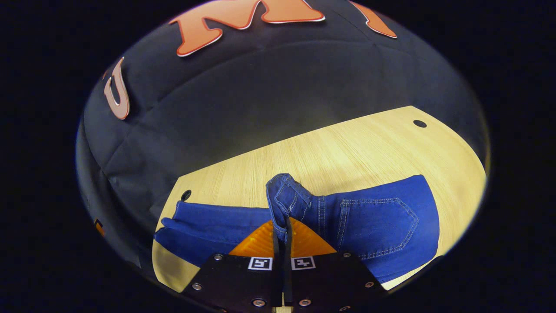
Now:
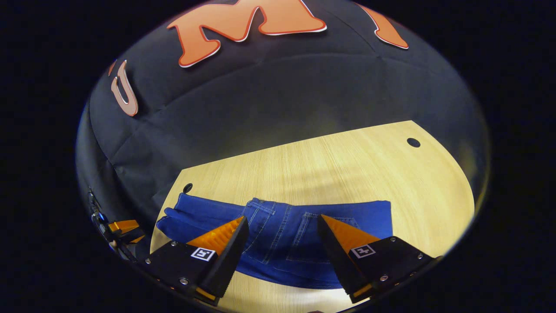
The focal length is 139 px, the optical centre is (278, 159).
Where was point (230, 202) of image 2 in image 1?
[237, 205]
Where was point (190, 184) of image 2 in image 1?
[188, 191]
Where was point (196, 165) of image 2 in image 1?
[194, 171]
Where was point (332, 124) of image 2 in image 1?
[339, 111]
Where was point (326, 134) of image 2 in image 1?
[334, 123]
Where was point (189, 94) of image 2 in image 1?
[186, 86]
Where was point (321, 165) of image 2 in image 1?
[337, 153]
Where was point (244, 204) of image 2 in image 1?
[255, 205]
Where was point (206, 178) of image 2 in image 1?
[207, 183]
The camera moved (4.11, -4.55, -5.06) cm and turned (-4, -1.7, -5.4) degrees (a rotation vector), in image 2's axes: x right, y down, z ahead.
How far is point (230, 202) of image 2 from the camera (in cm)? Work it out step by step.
Match in image 1: (237, 205)
Lens distortion: too large to triangulate
Depth ≈ 37.3 cm
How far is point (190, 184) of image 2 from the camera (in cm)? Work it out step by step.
Match in image 1: (188, 191)
Lens distortion: too large to triangulate
Depth ≈ 49.9 cm
